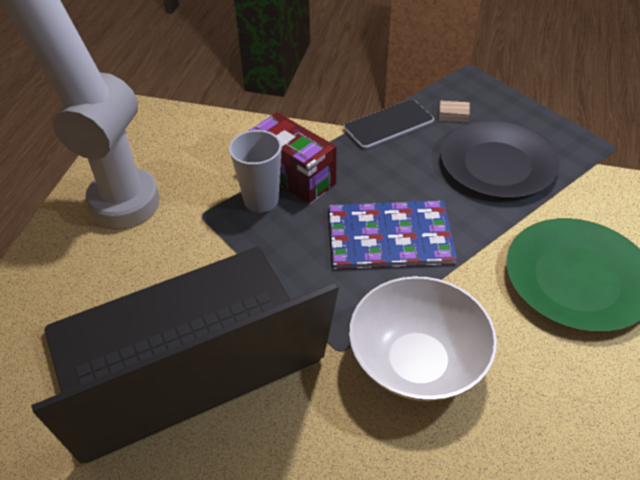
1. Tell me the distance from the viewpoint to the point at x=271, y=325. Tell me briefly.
70.6 centimetres from the camera.
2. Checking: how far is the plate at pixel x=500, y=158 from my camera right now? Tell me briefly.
Looks like 112.8 centimetres.
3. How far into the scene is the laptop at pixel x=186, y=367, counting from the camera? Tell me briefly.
69.4 centimetres, roughly.
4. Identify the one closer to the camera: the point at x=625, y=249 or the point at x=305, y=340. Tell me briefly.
Looks like the point at x=305, y=340.
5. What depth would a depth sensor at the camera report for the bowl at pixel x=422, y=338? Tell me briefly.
Depth: 89.5 centimetres.
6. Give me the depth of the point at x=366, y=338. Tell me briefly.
I'd estimate 87.2 centimetres.
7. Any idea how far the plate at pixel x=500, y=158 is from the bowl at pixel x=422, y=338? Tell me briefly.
The distance is about 38.9 centimetres.
